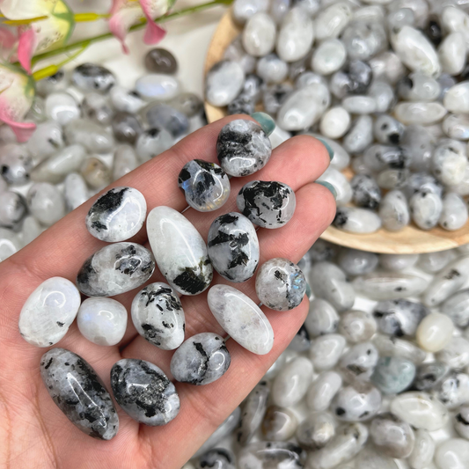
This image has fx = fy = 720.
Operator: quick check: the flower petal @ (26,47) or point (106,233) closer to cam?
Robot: point (106,233)
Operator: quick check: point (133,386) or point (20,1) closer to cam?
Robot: point (133,386)
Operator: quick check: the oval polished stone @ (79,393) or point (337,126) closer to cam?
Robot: the oval polished stone @ (79,393)
